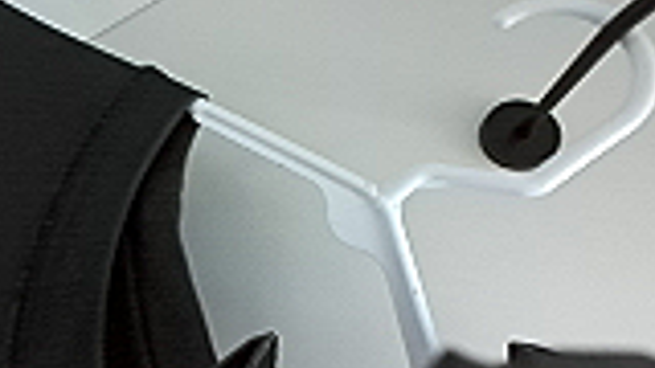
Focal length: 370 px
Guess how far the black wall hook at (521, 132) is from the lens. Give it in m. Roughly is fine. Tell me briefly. Roughly 0.18m.
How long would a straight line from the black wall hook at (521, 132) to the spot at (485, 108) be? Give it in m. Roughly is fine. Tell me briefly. Straight line: 0.02m.
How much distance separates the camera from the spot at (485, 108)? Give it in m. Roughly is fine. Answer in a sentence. The depth is 0.19m.
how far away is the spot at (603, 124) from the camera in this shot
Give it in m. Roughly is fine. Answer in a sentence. The spot at (603, 124) sits about 0.19m away.
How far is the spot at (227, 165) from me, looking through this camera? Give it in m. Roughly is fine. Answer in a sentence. Its depth is about 0.21m.
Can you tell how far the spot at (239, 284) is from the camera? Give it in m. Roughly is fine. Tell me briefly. 0.18m.
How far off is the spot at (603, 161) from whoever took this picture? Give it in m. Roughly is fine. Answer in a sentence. Its depth is about 0.19m.
